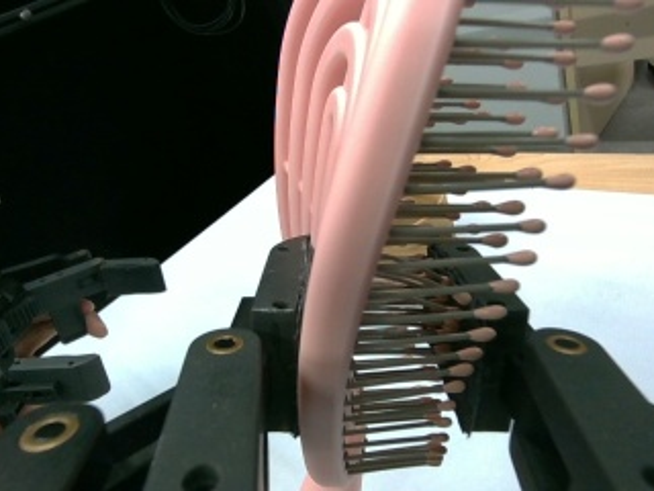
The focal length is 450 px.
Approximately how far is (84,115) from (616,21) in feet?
4.700

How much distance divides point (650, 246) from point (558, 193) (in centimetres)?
10.1

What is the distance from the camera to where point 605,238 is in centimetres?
33.8

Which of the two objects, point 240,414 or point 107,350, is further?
point 107,350

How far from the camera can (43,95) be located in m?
1.072

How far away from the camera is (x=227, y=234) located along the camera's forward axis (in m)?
0.598

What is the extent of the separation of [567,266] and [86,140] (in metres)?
1.194

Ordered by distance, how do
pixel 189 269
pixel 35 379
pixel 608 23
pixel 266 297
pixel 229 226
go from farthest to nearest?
pixel 608 23 > pixel 229 226 > pixel 189 269 > pixel 35 379 > pixel 266 297

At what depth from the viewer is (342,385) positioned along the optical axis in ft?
0.216

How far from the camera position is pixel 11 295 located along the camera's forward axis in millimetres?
258

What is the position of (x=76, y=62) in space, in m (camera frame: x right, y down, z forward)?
(-0.628, -0.460, 1.114)

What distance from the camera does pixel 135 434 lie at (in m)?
0.064

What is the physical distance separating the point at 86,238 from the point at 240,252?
0.869 meters

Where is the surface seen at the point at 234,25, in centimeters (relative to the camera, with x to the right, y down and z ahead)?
(-29.7, -70.4, 141.9)

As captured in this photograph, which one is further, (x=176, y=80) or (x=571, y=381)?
(x=176, y=80)

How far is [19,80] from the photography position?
1033 mm

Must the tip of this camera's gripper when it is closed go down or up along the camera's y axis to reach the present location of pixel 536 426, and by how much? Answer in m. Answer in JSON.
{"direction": "down", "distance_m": 0.021}

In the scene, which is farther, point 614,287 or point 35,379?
point 614,287

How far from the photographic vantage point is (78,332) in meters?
0.293

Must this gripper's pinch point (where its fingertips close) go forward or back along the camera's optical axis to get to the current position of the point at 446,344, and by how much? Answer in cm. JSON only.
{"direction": "back", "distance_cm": 3.3}

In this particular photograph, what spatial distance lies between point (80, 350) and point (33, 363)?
13.17 inches

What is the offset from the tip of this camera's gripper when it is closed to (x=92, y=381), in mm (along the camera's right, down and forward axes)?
(-118, 56, 92)

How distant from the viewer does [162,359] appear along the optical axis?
434 mm

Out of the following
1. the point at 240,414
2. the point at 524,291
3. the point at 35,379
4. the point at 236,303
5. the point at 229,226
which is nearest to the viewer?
the point at 240,414

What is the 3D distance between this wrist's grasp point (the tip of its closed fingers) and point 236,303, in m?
0.367

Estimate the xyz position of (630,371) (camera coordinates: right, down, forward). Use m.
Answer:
(0.174, 0.072, 0.251)

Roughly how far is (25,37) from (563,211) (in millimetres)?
1204
